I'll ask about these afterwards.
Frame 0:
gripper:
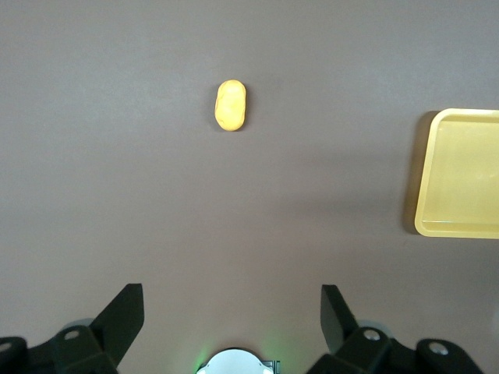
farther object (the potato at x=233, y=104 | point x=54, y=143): point x=54, y=143
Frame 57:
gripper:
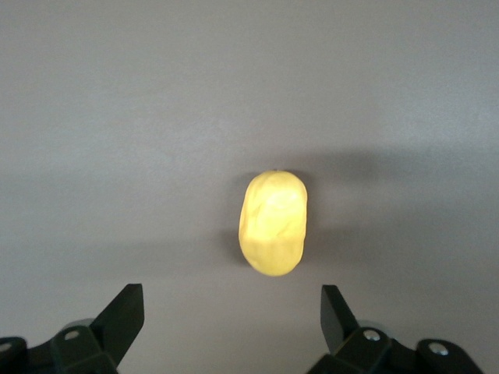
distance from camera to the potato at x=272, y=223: 22.5 cm
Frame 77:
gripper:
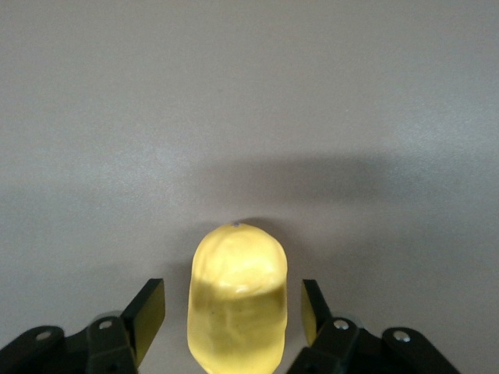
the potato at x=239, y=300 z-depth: 14.0 cm
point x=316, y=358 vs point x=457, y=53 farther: point x=457, y=53
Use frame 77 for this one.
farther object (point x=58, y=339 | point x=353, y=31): point x=353, y=31
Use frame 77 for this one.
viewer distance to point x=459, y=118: 19.3 cm
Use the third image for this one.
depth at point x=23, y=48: 20.0 cm
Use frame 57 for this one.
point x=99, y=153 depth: 30.0 cm
